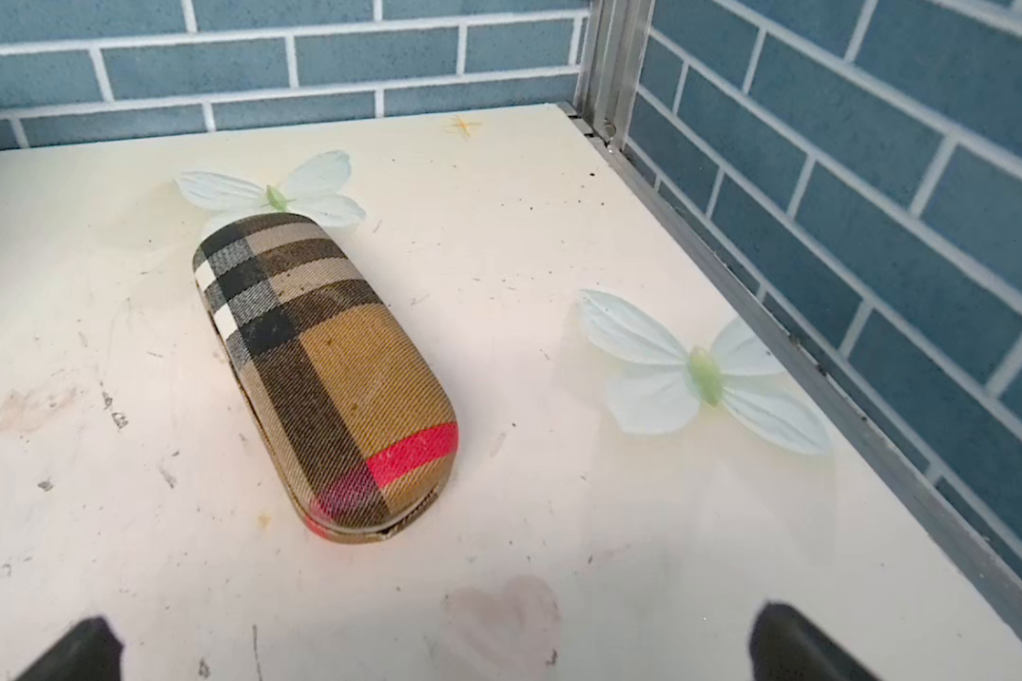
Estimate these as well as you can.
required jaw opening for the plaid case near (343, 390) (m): 0.061
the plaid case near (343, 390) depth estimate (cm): 22.6
